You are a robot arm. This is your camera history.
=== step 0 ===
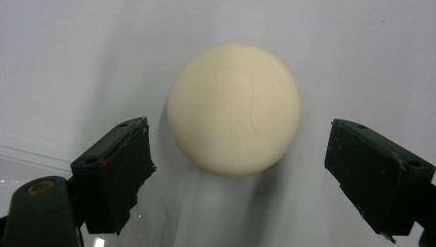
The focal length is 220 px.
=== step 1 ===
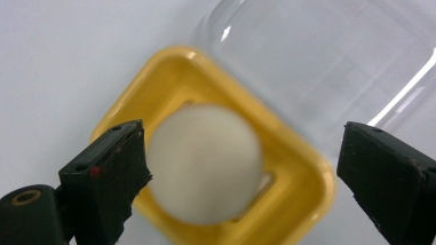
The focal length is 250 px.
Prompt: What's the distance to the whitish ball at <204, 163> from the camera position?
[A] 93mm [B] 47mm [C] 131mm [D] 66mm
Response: C

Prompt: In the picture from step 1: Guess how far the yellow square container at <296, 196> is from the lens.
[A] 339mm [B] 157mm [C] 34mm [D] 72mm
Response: B

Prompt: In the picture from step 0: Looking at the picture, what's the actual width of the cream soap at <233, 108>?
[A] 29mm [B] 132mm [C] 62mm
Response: C

